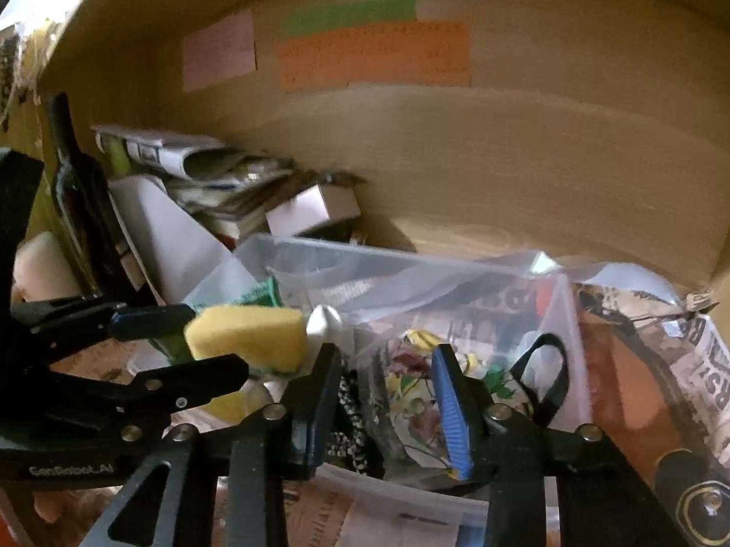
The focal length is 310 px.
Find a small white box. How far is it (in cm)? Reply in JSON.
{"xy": [318, 206], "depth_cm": 27.5}
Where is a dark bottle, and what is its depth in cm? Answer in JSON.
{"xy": [121, 265], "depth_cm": 24.3}
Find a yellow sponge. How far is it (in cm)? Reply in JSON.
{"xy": [267, 336], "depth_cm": 15.2}
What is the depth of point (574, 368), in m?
0.14
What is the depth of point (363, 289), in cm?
27.2
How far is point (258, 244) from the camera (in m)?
0.26
